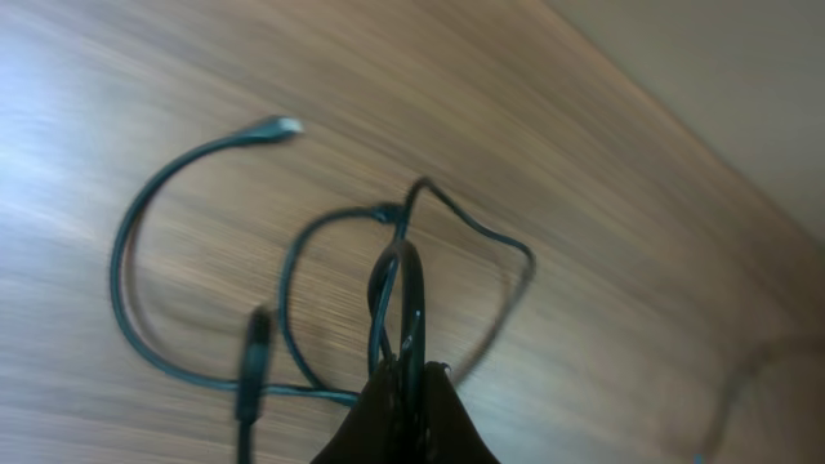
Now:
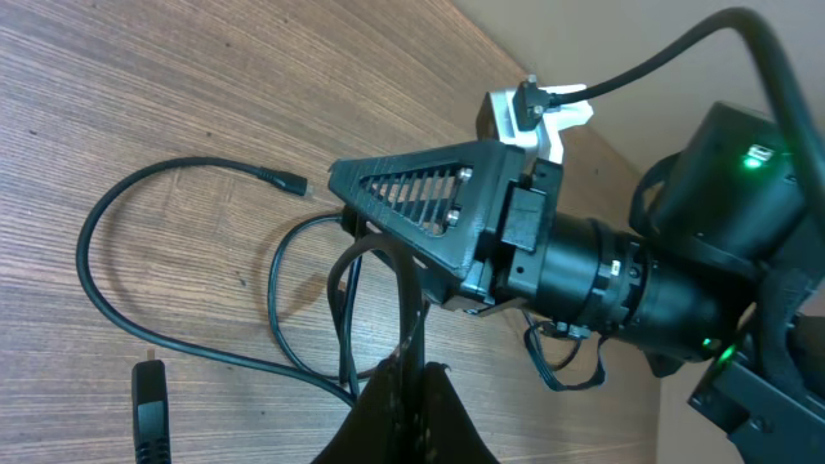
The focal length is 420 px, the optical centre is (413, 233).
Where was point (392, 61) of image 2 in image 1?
[551, 121]
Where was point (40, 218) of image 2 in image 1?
[241, 245]
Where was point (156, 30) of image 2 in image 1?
[349, 91]
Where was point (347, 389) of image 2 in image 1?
hidden
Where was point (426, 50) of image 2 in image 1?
[585, 112]
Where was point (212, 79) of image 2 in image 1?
[387, 134]
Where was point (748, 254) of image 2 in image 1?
out of view
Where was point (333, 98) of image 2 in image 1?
[490, 156]
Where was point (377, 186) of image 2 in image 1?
moved
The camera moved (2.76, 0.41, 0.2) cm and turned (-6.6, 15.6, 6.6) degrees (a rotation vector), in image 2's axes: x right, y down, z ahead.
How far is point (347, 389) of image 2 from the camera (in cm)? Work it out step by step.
In image 1: hidden, so can't triangulate
Depth ≈ 36.8 cm
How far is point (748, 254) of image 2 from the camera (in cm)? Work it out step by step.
In image 1: out of view, so can't triangulate
Depth ≈ 16.8 cm
